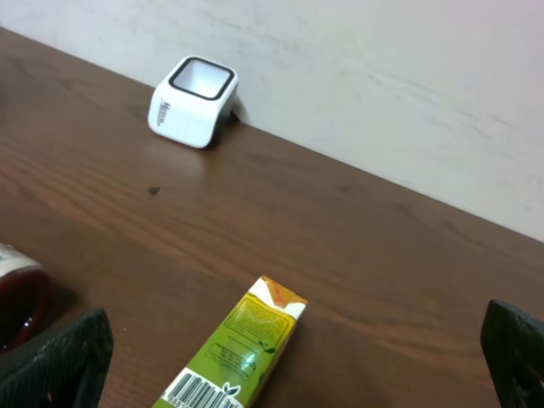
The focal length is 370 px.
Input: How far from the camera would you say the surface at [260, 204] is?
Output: Around 43.8 cm.
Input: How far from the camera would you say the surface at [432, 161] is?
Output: Around 56.5 cm.
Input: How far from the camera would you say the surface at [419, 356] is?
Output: Around 31.5 cm.
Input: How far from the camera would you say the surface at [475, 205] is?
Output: Around 58.2 cm.
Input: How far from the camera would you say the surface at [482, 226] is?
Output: Around 57.3 cm.
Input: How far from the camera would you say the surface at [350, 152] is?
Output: Around 59.4 cm.
